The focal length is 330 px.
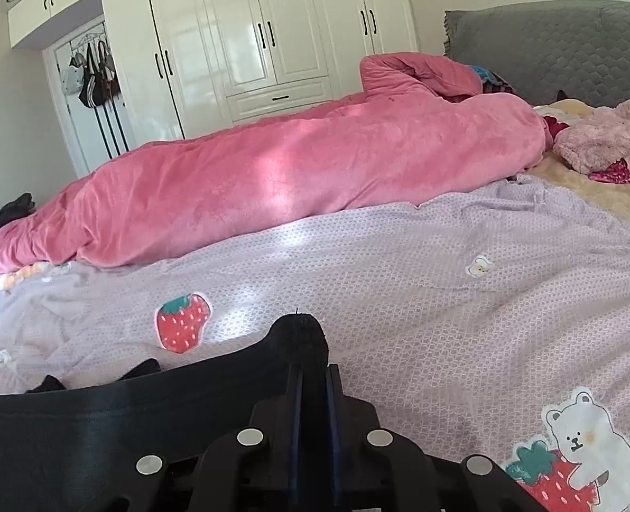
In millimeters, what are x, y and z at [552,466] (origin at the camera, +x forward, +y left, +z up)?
(113, -133, -110)

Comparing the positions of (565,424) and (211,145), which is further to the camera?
(211,145)

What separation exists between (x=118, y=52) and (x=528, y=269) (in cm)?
287.9

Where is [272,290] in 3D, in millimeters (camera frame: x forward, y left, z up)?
(290, 38, -31)

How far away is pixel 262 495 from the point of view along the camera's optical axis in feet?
0.18

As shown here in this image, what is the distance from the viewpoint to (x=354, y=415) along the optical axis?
8.2cm

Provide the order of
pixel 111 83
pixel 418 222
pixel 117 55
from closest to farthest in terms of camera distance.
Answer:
1. pixel 418 222
2. pixel 117 55
3. pixel 111 83

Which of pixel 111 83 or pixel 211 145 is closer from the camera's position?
pixel 211 145

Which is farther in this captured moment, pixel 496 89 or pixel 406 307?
pixel 496 89

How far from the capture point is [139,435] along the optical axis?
138mm

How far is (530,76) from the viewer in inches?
39.63

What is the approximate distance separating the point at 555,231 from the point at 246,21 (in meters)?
2.56

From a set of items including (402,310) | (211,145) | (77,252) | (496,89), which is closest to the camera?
(402,310)

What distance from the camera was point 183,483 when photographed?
2.21 inches

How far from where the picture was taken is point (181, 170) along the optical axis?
0.40 m

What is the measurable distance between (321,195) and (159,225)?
204 millimetres

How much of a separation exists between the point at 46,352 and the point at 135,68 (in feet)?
8.40

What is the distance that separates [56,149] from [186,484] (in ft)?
11.93

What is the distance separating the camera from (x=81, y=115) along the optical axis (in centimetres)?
244.8

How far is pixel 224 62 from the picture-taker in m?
2.11

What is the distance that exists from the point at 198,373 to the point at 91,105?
3466 millimetres

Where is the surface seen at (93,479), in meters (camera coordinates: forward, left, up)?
(0.128, 0.138, -0.132)

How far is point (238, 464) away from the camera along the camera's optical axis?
0.194ft
